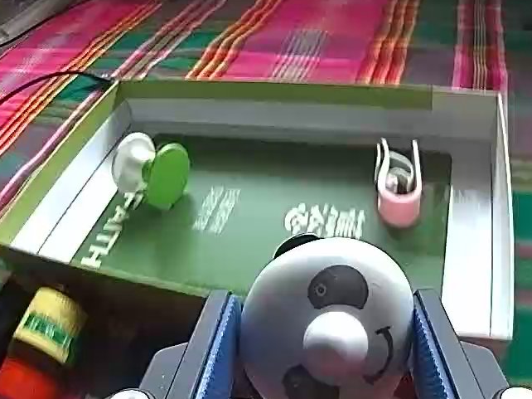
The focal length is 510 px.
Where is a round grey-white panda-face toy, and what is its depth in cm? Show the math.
Position in the image: (327, 313)
Opposite edges: (239, 325), (409, 341)
Size in the image = √((409 − 239)² + (341 − 325)²) = 171 px
Actual size ≈ 3.8 cm
Distance = focal length × actual size ÷ size in the image = 510 × 3.8 ÷ 171 = 11.3 cm
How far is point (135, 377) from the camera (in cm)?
19.9
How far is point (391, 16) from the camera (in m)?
0.428
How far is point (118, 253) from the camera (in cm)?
25.0
